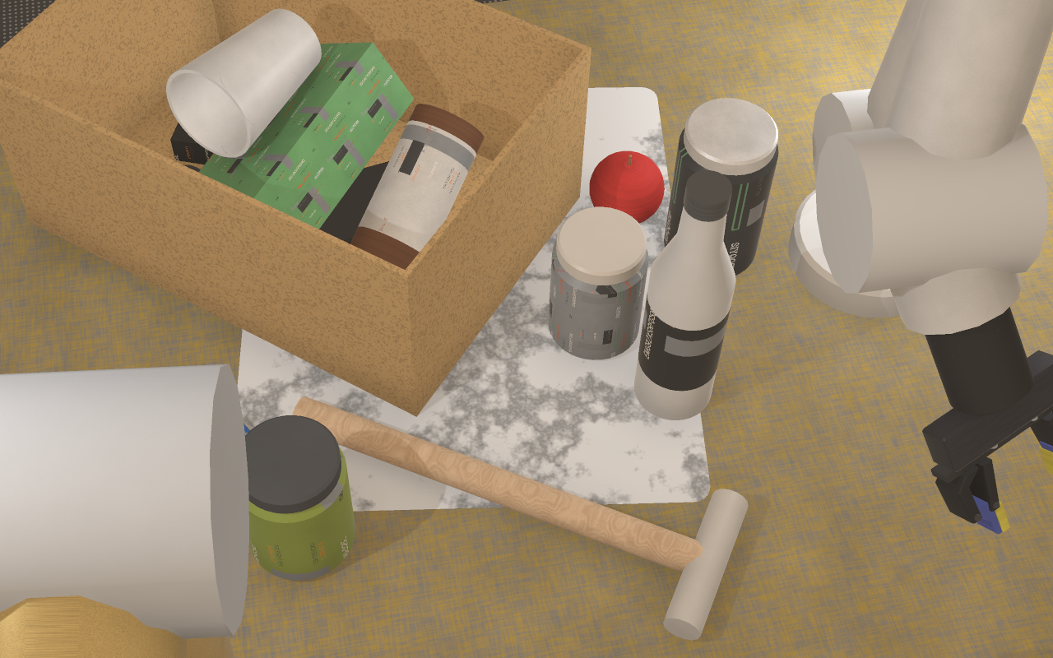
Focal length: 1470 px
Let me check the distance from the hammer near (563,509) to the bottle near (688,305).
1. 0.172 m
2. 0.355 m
1

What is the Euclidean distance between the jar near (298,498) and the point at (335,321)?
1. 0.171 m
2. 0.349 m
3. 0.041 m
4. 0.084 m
1

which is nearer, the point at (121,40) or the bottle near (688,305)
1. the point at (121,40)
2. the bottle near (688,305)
2

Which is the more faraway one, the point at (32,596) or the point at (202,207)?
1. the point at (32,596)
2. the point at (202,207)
2

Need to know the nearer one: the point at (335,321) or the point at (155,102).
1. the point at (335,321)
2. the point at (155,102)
1

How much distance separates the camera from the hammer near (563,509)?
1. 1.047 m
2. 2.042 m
1

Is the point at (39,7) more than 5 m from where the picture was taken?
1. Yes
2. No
2

